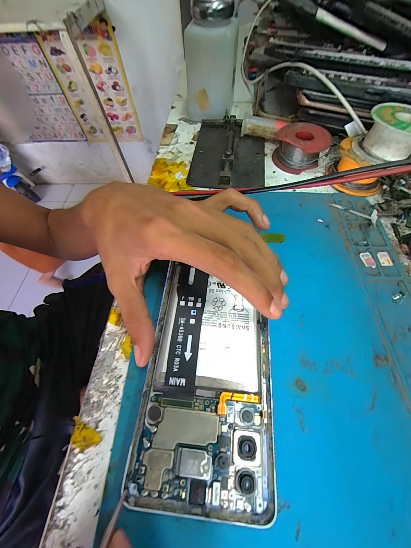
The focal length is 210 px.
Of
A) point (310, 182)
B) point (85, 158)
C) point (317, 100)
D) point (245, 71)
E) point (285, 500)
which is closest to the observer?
point (285, 500)

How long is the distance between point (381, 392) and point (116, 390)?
0.16 m

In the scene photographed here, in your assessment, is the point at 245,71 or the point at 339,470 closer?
the point at 339,470

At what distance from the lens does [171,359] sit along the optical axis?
128 millimetres

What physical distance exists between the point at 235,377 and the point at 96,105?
116.5 centimetres

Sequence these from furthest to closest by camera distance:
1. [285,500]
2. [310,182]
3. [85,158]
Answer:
[85,158], [310,182], [285,500]

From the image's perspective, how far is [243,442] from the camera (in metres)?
0.11

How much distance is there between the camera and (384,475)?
109mm

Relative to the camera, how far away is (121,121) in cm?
126.7

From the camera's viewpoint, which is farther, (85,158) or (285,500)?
(85,158)

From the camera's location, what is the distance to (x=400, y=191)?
0.20 m

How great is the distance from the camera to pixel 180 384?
0.12 meters

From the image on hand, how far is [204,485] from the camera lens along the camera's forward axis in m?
0.11

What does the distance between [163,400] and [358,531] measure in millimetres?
108

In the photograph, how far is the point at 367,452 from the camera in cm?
11.4

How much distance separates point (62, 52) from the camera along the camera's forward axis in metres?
1.04

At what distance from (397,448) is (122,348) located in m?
0.17

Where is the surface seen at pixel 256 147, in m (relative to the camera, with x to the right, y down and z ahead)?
(0.060, -0.147, 0.240)

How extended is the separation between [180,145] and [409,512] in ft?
1.08

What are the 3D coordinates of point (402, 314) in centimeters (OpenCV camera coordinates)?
(13.8, 2.8, 14.7)

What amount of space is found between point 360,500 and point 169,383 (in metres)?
0.11

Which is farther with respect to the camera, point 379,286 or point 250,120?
point 250,120

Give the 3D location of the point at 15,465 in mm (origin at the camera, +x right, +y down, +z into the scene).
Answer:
(-252, 252, 291)
